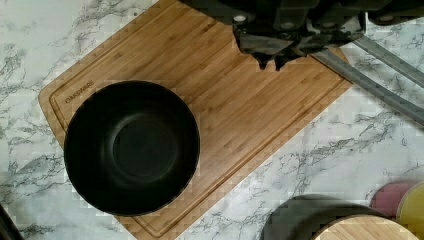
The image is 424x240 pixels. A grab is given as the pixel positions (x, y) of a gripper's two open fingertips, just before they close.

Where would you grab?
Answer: [[60, 178], [113, 153]]

